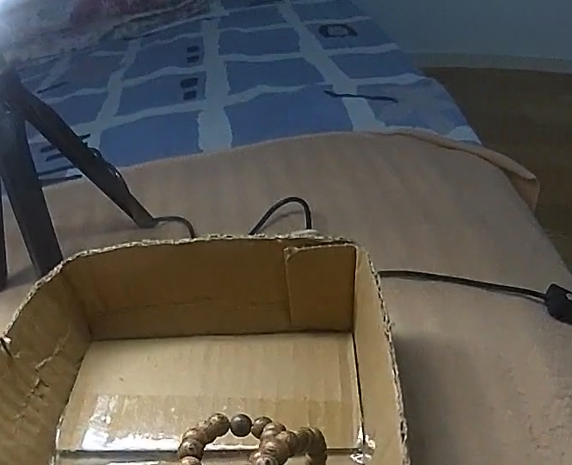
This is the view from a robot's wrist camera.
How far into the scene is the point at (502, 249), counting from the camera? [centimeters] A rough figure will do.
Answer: 35cm
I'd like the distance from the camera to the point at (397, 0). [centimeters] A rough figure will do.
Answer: 147cm
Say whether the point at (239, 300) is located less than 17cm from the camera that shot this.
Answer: Nope
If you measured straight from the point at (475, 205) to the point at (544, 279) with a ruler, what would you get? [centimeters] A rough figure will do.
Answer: 9cm
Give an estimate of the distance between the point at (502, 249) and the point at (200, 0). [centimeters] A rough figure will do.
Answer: 84cm
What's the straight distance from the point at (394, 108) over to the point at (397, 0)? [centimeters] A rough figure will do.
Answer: 110cm
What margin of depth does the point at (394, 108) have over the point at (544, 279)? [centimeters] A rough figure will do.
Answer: 23cm
